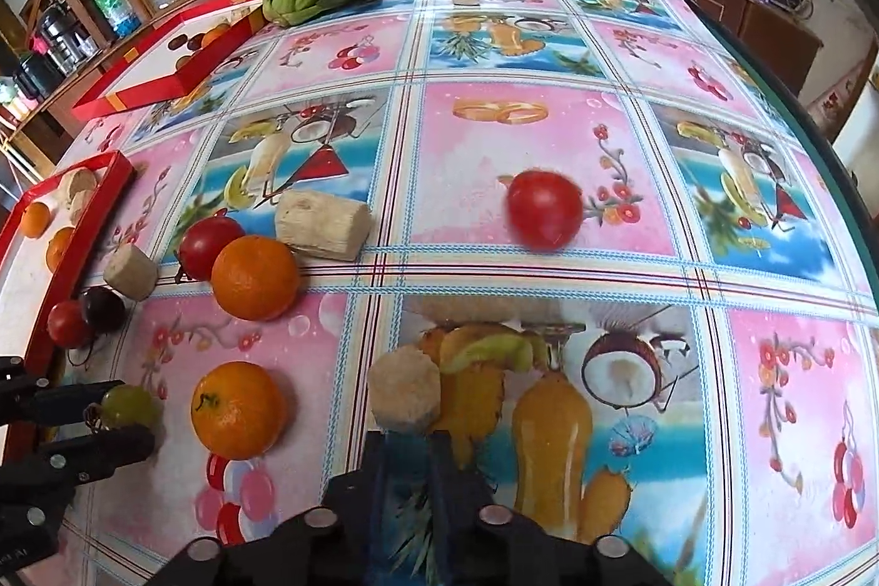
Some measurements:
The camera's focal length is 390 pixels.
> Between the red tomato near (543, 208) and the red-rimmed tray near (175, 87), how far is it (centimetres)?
36.4
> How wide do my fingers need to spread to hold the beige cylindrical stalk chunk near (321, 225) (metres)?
0.026
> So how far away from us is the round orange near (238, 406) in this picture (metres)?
0.116
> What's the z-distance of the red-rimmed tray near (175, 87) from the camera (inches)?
10.3
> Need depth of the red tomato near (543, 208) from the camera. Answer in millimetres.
130
